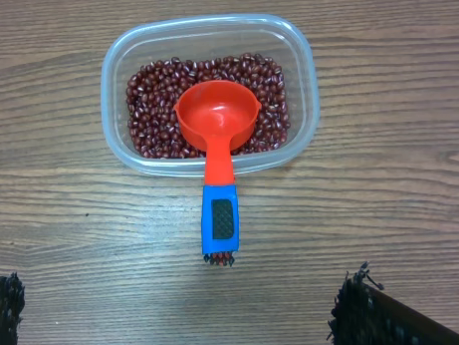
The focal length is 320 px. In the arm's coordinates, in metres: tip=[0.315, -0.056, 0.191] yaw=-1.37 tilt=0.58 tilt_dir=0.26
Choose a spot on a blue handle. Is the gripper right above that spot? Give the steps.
Blue handle: at (219, 220)
Where the gripper would land: (192, 247)
Gap right in the picture: about 0.018 m
Gap up in the picture: about 0.023 m
Picture right, in the arm's axes = (cos(yaw), sin(yaw)) = (cos(-1.37), sin(-1.37)) = (0.199, -0.980)
Picture up, in the arm's axes = (-sin(yaw), cos(yaw)) = (0.980, 0.199)
Move = gap right * picture right + gap up * picture up = 0.018 * (0.199, -0.980) + 0.023 * (0.980, 0.199) = (0.026, -0.013) m
Target = tip + move = (0.315, -0.056) + (0.026, -0.013) = (0.341, -0.069) m
Distance to move = sqrt(0.026^2 + (-0.013)^2) = 0.029 m
Lined up (within 0.02 m)? 0.029 >= 0.02, so no
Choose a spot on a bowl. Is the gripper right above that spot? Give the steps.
Bowl: at (208, 37)
Where the gripper would land: (192, 247)
Gap right in the picture: about 0.014 m
Gap up in the picture: about 0.167 m
Picture right, in the arm's axes = (cos(yaw), sin(yaw)) = (cos(-1.37), sin(-1.37)) = (0.199, -0.980)
Picture up, in the arm's axes = (-sin(yaw), cos(yaw)) = (0.980, 0.199)
Move = gap right * picture right + gap up * picture up = 0.014 * (0.199, -0.980) + 0.167 * (0.980, 0.199) = (0.166, 0.020) m
Target = tip + move = (0.315, -0.056) + (0.166, 0.020) = (0.481, -0.036) m
Distance to move = sqrt(0.166^2 + 0.020^2) = 0.167 m
Lined up (within 0.02 m)? 0.167 >= 0.02, so no
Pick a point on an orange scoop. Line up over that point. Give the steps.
Orange scoop: at (217, 107)
Where the gripper would land: (192, 247)
Gap right in the picture: about 0.023 m
Gap up in the picture: about 0.122 m
Picture right, in the arm's axes = (cos(yaw), sin(yaw)) = (cos(-1.37), sin(-1.37)) = (0.199, -0.980)
Picture up, in the arm's axes = (-sin(yaw), cos(yaw)) = (0.980, 0.199)
Move = gap right * picture right + gap up * picture up = 0.023 * (0.199, -0.980) + 0.122 * (0.980, 0.199) = (0.124, 0.002) m
Target = tip + move = (0.315, -0.056) + (0.124, 0.002) = (0.439, -0.054) m
Distance to move = sqrt(0.124^2 + 0.002^2) = 0.124 m
Already lined up (within 0.02 m)? 0.124 >= 0.02, so no
